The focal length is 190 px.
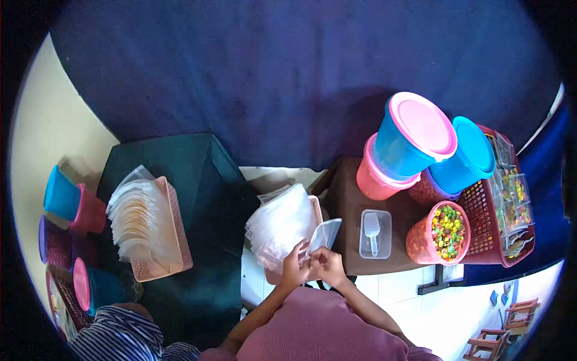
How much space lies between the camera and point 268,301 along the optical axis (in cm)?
33.8

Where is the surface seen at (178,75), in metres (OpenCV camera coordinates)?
(-0.361, -0.312, 0.433)

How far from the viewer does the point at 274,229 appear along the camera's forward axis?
637 mm

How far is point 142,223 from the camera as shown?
0.344 m

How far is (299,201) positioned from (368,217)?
0.844 ft

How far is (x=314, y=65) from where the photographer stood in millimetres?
421

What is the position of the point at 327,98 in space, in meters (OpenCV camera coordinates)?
(0.104, -0.233, 0.522)

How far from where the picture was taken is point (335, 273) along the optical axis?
349 millimetres

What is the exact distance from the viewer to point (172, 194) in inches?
20.46

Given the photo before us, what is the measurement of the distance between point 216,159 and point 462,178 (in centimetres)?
94.4

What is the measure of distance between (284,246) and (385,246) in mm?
363

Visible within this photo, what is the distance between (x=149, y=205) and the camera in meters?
0.382

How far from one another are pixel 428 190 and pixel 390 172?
0.206 metres

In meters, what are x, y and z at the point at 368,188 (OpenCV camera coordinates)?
(0.286, 0.054, 0.661)

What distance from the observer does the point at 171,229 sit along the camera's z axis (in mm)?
410

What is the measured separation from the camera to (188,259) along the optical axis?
43.3 cm
